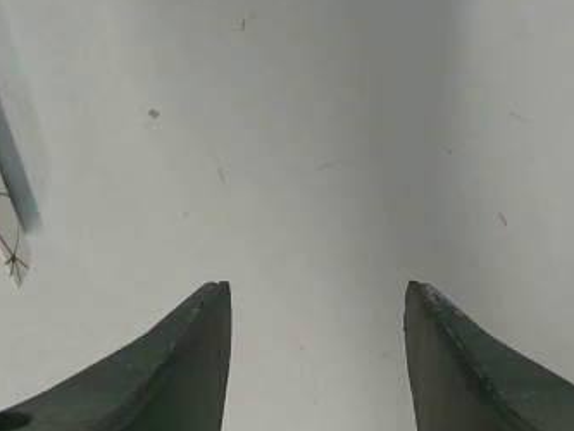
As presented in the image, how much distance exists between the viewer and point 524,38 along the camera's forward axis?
21.5cm

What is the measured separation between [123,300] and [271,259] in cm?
8.9

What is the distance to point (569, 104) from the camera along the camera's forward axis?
8.68 inches

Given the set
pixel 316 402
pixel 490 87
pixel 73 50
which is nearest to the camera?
pixel 490 87

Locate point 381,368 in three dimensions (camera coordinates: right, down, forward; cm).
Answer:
(4.3, 6.9, 30.4)

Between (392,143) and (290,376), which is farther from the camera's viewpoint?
(290,376)

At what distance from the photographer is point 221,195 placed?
286 millimetres

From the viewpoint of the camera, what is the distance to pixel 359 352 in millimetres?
304

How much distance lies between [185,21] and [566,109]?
0.459 ft

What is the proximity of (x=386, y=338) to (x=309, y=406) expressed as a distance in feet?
0.21

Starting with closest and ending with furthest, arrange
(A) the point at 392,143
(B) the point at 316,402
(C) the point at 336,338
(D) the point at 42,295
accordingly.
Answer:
(A) the point at 392,143
(C) the point at 336,338
(B) the point at 316,402
(D) the point at 42,295

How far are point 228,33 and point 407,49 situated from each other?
0.218 ft

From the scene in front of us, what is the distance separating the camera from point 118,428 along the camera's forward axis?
0.236 feet

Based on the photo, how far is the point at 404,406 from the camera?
1.022 ft

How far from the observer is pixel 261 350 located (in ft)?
1.06

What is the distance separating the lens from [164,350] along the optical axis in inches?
4.00

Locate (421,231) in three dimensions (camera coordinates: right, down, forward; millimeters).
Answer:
(53, 6, 263)

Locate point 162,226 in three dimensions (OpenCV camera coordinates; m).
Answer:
(-0.055, 0.005, 0.304)

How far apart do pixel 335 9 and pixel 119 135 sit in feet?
0.36

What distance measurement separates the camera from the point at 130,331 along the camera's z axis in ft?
1.14

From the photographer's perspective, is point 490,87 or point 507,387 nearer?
point 507,387

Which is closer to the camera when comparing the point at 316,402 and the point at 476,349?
the point at 476,349

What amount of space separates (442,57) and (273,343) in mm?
157
